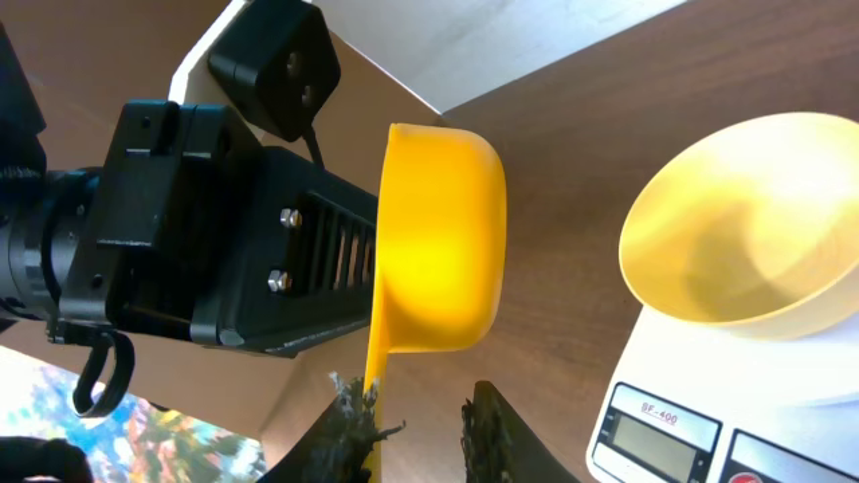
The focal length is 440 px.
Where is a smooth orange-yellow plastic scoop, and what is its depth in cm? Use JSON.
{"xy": [443, 193], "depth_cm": 9.8}
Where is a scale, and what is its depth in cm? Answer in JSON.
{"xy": [729, 409], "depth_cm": 22.6}
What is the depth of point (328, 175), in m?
0.150
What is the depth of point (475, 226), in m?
0.098
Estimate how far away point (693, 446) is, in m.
0.233
